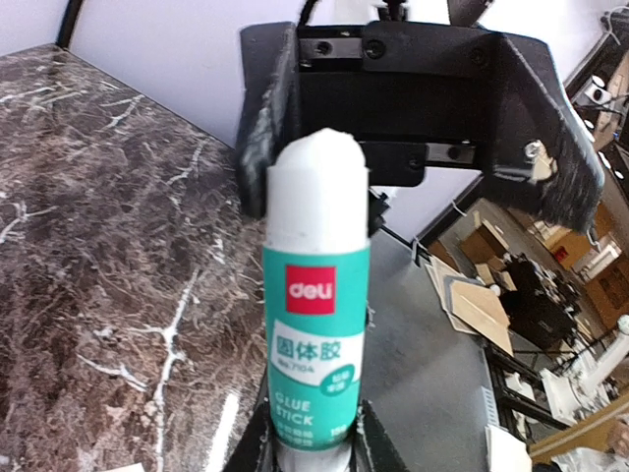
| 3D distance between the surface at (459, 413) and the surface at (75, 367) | 558 millimetres |
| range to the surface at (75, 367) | 238 millimetres |
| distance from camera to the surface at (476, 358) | 629 millimetres |
